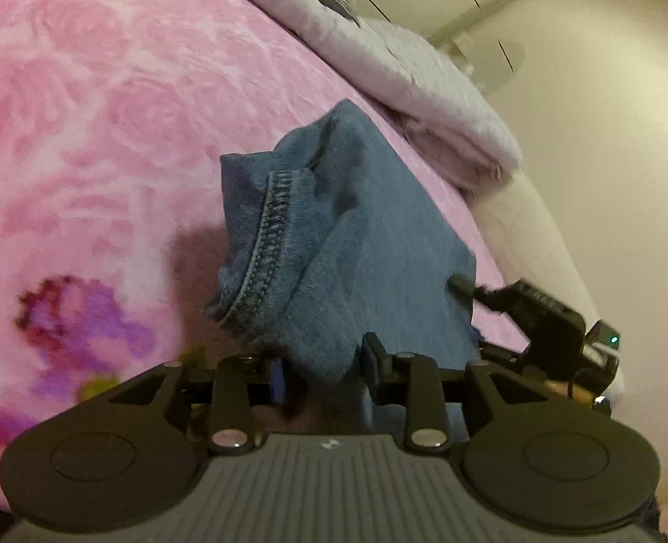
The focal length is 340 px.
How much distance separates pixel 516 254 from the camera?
3.152 feet

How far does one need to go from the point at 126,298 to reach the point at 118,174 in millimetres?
75

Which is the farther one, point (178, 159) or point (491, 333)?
point (491, 333)

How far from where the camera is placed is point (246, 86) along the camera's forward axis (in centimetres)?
34.0

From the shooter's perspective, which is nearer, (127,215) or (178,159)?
(127,215)

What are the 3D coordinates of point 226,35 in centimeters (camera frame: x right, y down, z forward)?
(-15.1, -32.8, 36.9)

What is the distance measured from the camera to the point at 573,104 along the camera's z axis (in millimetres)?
1106

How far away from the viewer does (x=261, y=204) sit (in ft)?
0.414

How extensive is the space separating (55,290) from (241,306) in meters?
0.086

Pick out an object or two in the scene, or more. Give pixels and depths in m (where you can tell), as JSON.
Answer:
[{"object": "blue denim garment", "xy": [358, 242]}, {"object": "thick stitched hem", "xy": [268, 246], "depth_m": 0.120}, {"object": "pink floral blanket", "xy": [86, 129], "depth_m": 0.147}]

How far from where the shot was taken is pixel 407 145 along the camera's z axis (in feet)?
2.791

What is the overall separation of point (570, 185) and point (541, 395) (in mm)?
1371

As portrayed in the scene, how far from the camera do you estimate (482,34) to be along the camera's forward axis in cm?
157.5

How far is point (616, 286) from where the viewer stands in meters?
0.871

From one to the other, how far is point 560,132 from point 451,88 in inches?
28.63

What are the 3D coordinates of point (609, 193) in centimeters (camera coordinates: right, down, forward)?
(105.3, -28.7, 94.0)

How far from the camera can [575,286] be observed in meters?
0.851

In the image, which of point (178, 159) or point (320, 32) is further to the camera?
point (320, 32)
